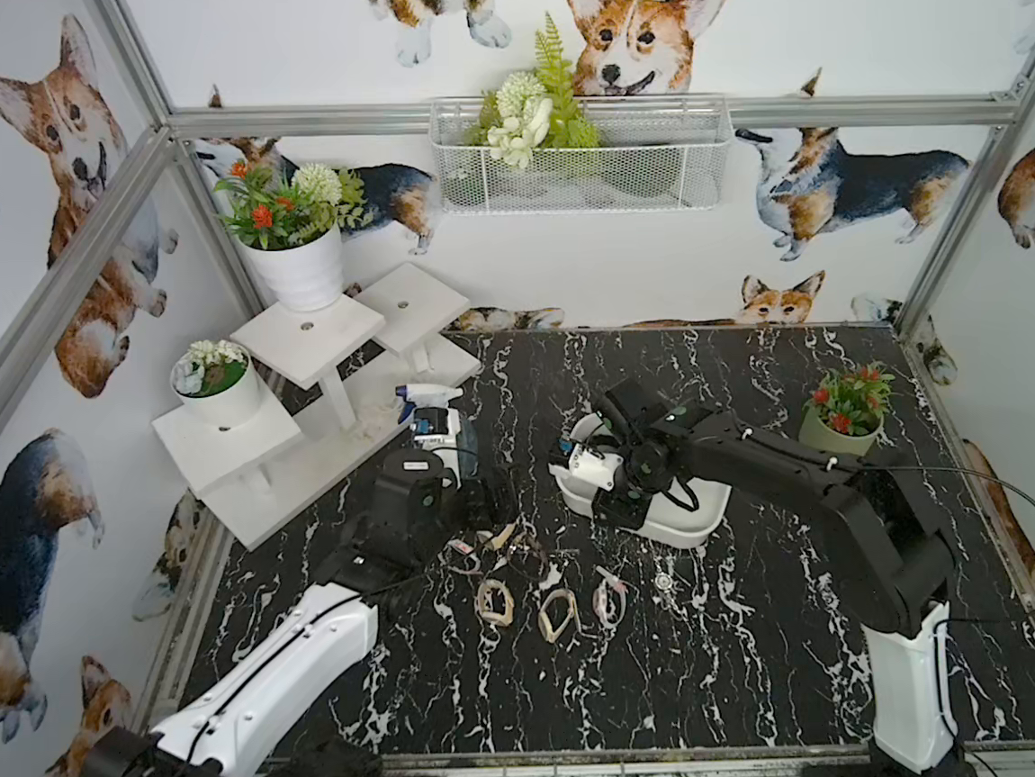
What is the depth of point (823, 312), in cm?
126.8
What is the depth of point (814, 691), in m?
0.837
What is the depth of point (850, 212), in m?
1.112
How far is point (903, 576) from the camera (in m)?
0.539
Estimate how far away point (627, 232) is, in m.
1.124
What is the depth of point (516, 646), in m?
0.877
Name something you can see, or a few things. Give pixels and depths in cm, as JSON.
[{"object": "beige slim strap watch", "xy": [553, 633], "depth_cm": 85.7}, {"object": "large white pot red flowers", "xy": [289, 229], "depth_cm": 86.1}, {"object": "small white pot white flowers", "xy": [216, 381], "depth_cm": 85.9}, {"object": "white tiered plant stand", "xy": [338, 373], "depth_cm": 101.3}]
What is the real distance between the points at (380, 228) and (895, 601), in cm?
91.3
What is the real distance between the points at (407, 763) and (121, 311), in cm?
66.2
